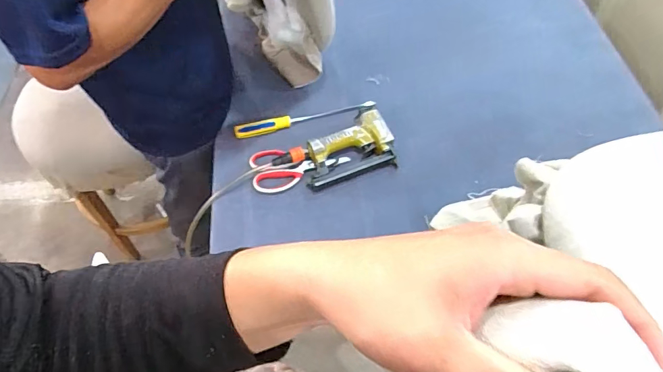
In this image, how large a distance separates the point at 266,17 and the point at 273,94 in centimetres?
20.2

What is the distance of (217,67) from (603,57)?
896 millimetres

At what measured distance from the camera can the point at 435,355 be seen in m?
0.19

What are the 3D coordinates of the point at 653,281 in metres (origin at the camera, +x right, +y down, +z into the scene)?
(0.440, 0.131, 0.603)

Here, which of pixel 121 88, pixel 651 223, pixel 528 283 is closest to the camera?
pixel 528 283

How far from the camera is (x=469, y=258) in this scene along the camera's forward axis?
20.1cm

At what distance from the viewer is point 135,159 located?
1102 millimetres

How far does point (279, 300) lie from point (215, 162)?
2.267 feet

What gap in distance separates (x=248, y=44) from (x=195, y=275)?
943 millimetres

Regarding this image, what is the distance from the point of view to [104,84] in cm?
72.8

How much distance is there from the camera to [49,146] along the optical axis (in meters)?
1.06

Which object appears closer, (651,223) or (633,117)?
(651,223)

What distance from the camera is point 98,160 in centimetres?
109.0

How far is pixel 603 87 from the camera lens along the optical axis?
38.92 inches

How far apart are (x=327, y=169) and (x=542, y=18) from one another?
71.4cm

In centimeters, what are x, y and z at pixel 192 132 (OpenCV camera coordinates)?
(-26.6, -10.3, 84.2)

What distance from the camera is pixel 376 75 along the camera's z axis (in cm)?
101.0

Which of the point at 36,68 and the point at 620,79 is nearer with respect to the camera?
the point at 36,68

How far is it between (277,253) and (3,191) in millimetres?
1872

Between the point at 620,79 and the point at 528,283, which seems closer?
the point at 528,283

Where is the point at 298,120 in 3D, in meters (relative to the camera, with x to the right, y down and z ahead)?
(-0.071, -0.138, 0.933)

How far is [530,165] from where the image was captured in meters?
0.73

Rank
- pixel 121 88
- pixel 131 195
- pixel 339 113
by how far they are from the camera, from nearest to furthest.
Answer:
1. pixel 121 88
2. pixel 339 113
3. pixel 131 195
